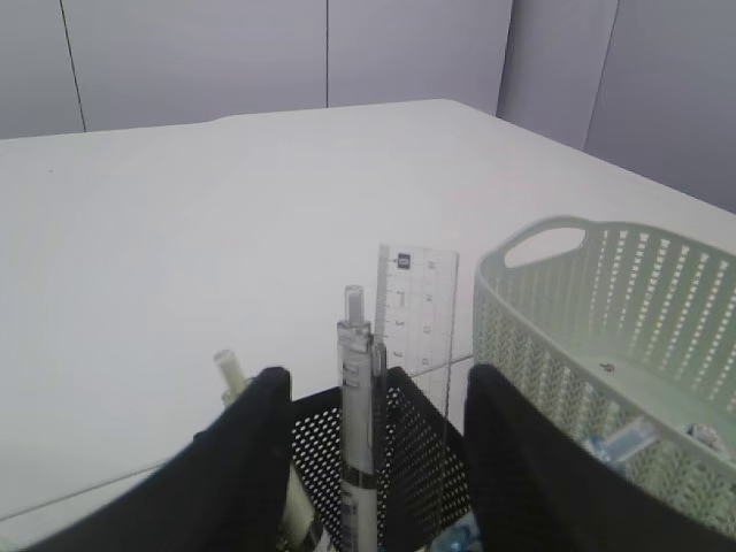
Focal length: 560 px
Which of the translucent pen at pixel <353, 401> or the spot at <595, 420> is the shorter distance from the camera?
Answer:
The translucent pen at pixel <353, 401>
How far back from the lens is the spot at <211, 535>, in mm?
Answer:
66 mm
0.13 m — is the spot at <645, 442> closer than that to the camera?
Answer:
No
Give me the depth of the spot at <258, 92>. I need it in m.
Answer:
0.974 m
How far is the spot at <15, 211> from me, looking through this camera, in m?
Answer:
0.530 m
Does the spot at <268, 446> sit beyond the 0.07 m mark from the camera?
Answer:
Yes
